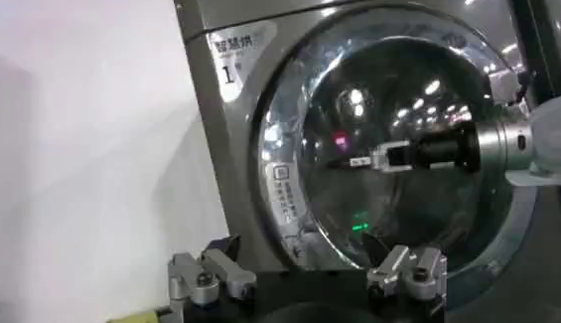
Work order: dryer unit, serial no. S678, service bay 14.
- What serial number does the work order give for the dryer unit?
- The work order gives the serial number S678.
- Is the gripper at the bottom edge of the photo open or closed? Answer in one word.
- Open
- Depth reading at pixel (9,30), in centimeters? Answer in JSON.
- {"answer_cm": 124.2}
- Would you say pixel (554,237) sits under 120 cm away from the camera? Answer in JSON.
- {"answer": true}
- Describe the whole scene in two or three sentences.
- A grey machine with a round, shiny glass door fills much of the view, with a plain white surface to its left. A robot arm with a narrow gripper reaches in from the right in front of the glass. The metal and black fingers of another gripper show along the bottom edge.
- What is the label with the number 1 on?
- It is on the front of the grey machine, at the upper left of the round door.
